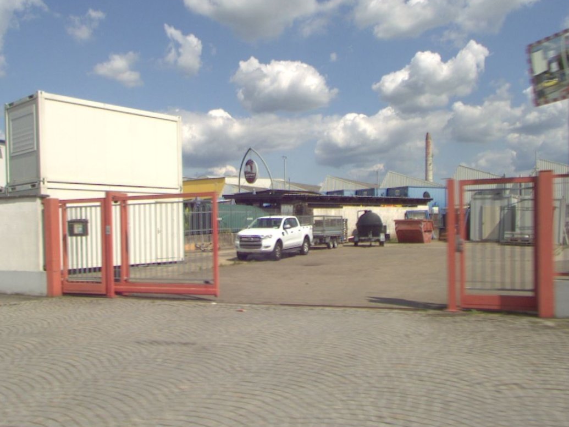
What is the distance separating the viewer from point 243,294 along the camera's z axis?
11.4 m

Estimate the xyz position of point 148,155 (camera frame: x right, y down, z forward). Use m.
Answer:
(-5.16, -2.10, 20.06)

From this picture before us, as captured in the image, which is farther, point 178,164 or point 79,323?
point 178,164

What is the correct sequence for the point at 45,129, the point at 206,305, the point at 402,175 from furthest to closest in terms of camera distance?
the point at 402,175
the point at 45,129
the point at 206,305

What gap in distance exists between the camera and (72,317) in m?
8.79

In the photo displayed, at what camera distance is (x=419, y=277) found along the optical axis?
15.2 m

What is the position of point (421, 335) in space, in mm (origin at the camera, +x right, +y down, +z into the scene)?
(1747, 1512, 7123)

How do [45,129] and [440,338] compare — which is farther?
[45,129]

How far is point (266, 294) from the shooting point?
11.4 metres

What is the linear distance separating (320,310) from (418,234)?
26.6 m

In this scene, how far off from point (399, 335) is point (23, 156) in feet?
48.7

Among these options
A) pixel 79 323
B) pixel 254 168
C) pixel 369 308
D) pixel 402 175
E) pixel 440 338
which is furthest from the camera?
pixel 402 175

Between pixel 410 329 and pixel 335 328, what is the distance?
1008 millimetres

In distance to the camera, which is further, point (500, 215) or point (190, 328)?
point (500, 215)

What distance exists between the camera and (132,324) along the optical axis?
828 cm

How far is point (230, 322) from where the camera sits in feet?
27.7

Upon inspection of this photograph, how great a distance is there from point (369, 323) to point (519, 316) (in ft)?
7.55

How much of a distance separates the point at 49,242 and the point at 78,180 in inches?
280

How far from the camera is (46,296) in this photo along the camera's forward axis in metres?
11.0

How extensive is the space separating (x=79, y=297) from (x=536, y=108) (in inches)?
356

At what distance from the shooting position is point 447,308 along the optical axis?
29.3 ft

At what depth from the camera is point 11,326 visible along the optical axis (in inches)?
320

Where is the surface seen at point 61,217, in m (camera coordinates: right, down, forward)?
(-4.82, 0.07, 11.21)
